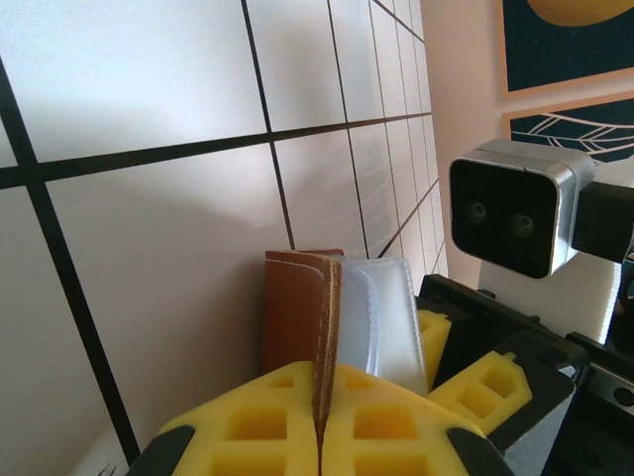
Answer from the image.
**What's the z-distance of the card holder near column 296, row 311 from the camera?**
11.7 centimetres.

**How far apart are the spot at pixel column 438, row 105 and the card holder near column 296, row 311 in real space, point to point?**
60.6 centimetres.

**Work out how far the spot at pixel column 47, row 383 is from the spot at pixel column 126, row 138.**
6.0 centimetres.

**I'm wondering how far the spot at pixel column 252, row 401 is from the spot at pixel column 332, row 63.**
21.5 centimetres.

